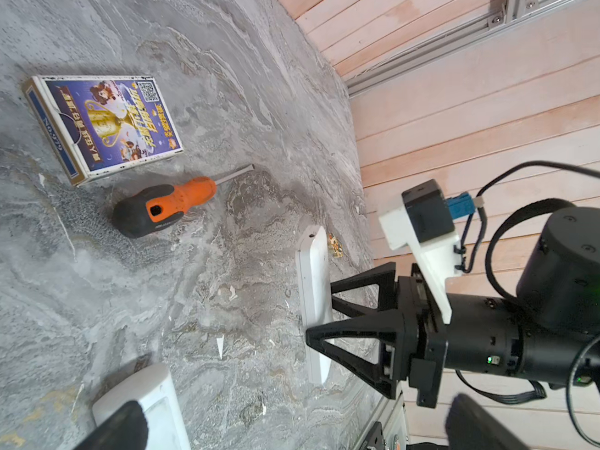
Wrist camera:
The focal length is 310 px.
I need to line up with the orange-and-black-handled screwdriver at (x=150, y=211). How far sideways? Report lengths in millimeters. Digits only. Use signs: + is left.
+102
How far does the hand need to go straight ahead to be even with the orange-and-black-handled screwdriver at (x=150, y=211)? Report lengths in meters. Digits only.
0.148
